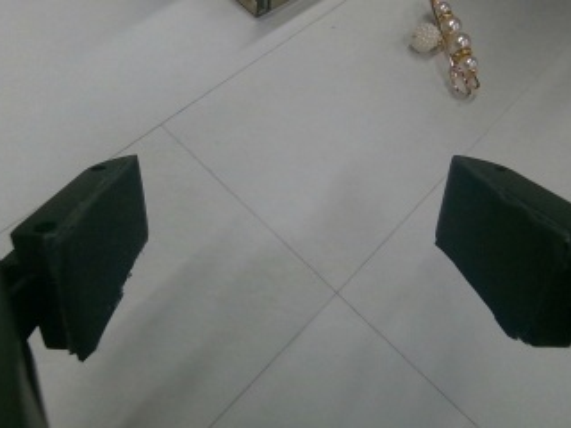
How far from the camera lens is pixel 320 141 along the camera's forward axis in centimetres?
15.4

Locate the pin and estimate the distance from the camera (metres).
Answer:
(448,45), 0.175 metres

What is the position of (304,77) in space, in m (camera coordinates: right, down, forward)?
(0.008, -0.059, 0.168)

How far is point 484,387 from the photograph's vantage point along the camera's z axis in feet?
0.396

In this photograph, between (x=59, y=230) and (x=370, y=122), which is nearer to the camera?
(x=59, y=230)

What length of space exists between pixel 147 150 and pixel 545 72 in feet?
0.589

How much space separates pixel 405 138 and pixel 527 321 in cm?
9.7

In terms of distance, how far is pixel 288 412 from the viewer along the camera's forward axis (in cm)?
11.2

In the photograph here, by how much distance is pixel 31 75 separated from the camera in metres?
0.155

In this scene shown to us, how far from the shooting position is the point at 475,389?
0.394 feet

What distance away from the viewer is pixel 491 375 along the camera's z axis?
12.3 cm

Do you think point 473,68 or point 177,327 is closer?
point 177,327

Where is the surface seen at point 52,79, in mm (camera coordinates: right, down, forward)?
(-97, -56, 156)

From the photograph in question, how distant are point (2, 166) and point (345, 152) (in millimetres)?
128

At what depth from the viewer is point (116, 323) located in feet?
0.384

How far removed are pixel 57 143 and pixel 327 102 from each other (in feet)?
0.353

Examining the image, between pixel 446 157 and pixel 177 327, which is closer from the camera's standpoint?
pixel 177 327

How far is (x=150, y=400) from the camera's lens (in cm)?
10.9
